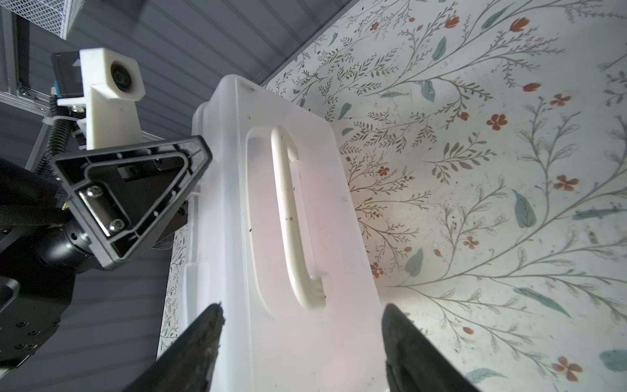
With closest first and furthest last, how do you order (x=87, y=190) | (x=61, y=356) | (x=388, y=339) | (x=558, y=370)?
(x=388, y=339) < (x=87, y=190) < (x=558, y=370) < (x=61, y=356)

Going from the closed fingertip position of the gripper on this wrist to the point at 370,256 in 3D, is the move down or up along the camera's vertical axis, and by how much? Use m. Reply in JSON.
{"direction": "down", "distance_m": 0.032}

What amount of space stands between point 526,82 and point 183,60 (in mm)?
672

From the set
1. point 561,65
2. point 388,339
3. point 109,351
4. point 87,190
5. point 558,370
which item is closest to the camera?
point 388,339

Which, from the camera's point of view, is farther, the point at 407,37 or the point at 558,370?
the point at 407,37

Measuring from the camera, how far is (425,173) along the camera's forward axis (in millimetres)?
272

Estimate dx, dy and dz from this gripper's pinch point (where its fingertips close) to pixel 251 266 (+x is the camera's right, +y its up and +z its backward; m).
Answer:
(-0.030, 0.007, -0.040)

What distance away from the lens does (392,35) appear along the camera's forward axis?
1.144 ft

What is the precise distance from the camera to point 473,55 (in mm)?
264

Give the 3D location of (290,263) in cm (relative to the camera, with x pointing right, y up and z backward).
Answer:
(-0.7, -4.0, -13.1)

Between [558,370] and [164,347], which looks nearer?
[558,370]

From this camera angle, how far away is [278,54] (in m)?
0.566

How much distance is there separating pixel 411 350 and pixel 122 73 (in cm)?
25.0

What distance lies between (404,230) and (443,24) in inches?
10.50

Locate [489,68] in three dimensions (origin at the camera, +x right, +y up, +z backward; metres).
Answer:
(0.214, 0.131, -0.250)

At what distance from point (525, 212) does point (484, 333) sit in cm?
11.3

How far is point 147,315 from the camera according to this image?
71.5cm

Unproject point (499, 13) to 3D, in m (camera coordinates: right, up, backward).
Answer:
(0.230, 0.194, -0.255)

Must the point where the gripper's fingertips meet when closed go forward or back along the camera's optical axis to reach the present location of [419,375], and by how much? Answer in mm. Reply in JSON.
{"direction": "back", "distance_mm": 28}

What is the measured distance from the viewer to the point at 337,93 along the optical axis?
0.402m

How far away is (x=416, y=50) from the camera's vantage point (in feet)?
1.034

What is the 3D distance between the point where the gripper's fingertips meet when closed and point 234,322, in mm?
46

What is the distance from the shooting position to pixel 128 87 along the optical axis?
0.181m

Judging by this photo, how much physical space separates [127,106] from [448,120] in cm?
33.6

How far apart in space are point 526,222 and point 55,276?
42.8 cm

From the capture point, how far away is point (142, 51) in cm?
54.0
